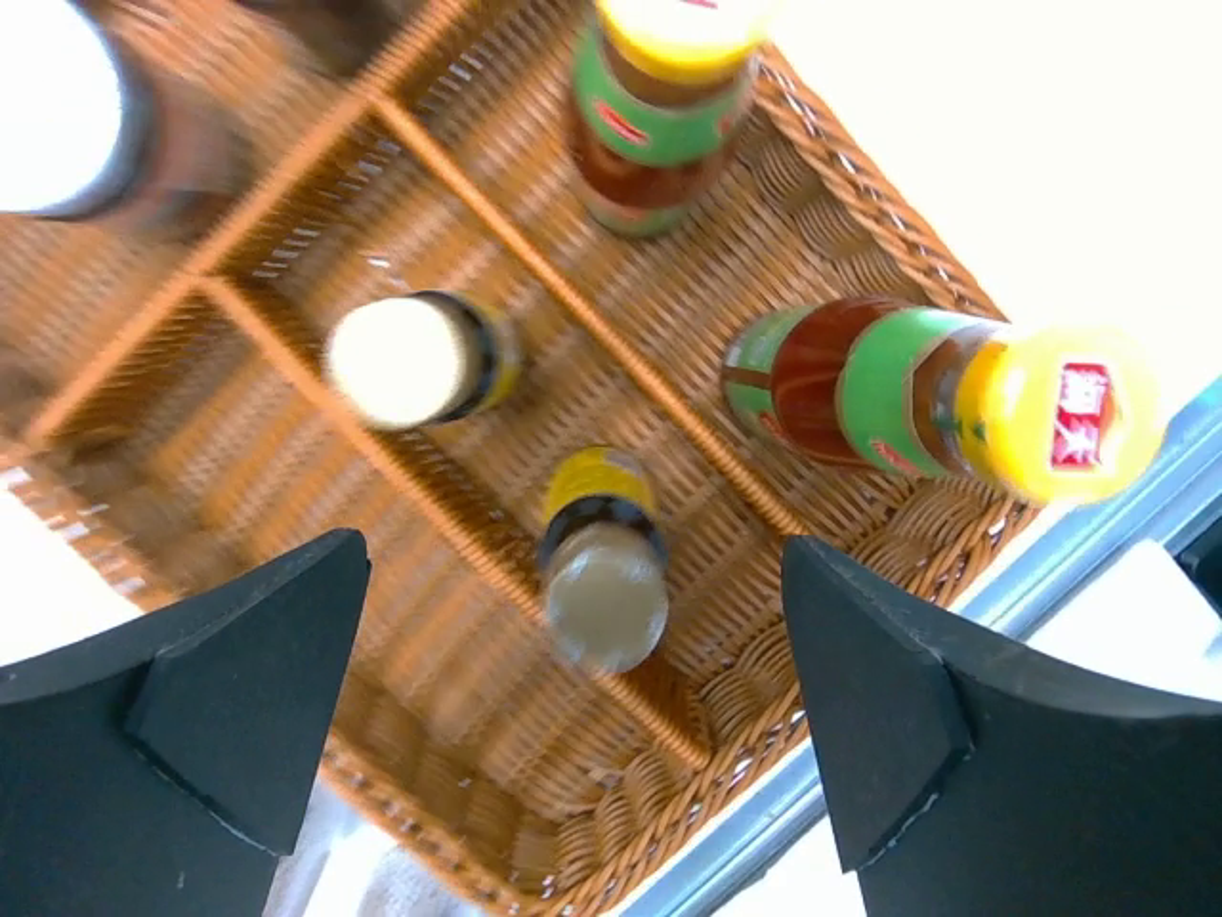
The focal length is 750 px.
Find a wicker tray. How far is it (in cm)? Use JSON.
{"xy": [184, 444], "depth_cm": 30.9}
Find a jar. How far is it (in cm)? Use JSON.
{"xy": [422, 358], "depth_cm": 16.0}
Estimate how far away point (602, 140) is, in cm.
17.9
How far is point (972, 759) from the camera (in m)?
0.073
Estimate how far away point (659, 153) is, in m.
0.172
